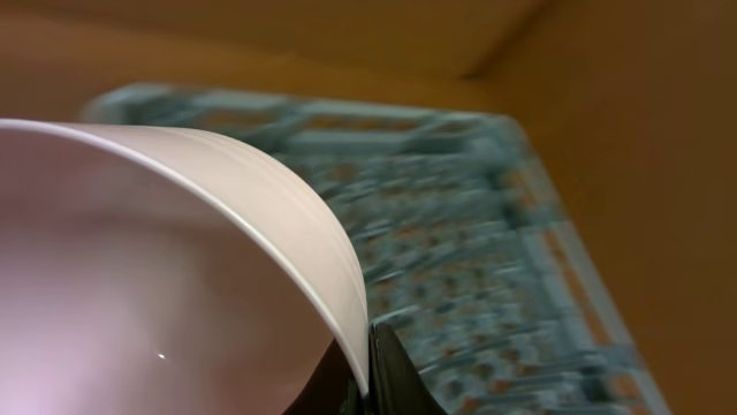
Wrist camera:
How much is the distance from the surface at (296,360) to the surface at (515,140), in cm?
around 51.8 centimetres
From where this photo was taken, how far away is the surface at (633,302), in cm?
around 54.5 centimetres
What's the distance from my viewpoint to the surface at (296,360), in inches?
around 5.2 inches
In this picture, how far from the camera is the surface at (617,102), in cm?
around 53.8 centimetres
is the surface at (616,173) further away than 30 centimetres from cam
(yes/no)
yes
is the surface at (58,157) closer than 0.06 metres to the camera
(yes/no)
no
